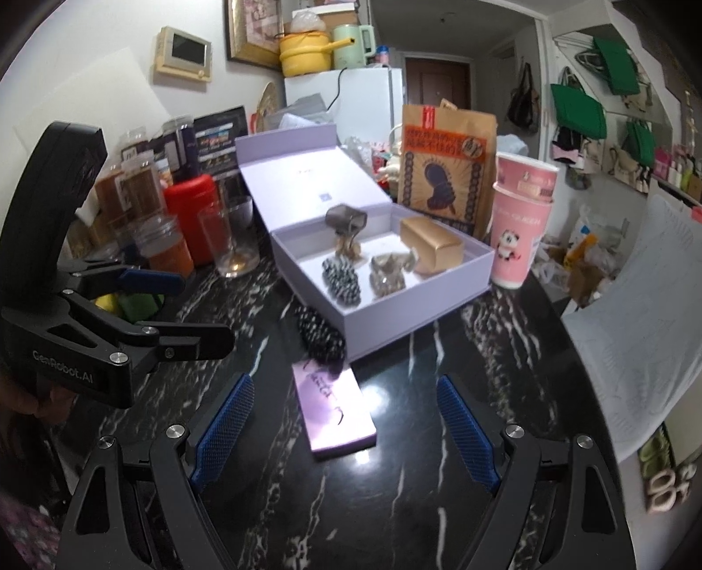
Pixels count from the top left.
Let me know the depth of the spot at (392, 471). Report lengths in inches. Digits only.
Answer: 6.4
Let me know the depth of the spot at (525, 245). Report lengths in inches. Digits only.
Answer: 11.6
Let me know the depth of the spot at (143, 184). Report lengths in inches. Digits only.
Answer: 12.0
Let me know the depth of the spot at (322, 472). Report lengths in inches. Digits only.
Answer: 6.5
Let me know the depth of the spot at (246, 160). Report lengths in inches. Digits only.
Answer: 19.0
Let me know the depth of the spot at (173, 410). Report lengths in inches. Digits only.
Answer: 8.0
